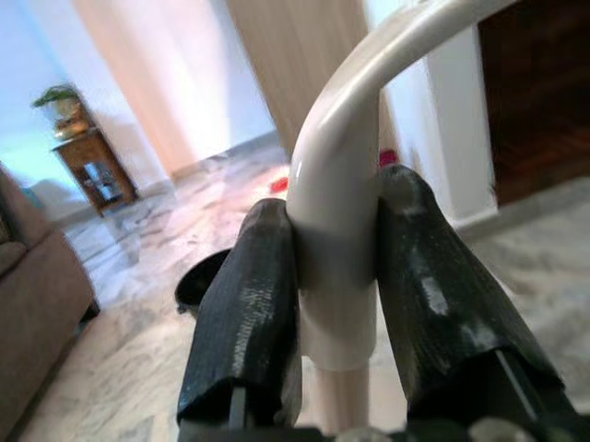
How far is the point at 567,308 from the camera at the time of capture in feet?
2.965

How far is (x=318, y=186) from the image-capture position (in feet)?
0.246

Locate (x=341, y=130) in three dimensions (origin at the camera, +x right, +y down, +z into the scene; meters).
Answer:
(0.009, -0.015, 0.067)

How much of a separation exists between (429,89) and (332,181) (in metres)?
1.072

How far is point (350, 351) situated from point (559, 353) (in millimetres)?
981

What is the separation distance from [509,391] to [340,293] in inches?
1.62

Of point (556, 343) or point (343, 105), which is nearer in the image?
point (343, 105)

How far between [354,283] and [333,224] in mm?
18

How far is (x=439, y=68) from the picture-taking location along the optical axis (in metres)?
0.964

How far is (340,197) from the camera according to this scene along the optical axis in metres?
0.075

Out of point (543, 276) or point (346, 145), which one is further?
point (543, 276)

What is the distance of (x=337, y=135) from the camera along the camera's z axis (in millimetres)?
68

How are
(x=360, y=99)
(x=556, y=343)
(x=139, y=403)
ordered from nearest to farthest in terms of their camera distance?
(x=360, y=99)
(x=556, y=343)
(x=139, y=403)

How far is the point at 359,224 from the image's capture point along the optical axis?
79mm

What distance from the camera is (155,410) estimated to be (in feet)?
3.636

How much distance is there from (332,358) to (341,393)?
18 millimetres

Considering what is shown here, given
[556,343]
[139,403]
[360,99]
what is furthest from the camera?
[139,403]

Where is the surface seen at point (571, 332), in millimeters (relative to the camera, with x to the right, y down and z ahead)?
(641, 274, 862)

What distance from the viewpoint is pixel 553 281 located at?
97.1 cm

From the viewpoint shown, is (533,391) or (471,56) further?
(471,56)

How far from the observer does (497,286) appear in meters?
0.092

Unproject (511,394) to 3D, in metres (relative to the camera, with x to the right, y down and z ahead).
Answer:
(0.046, 0.038, 0.079)
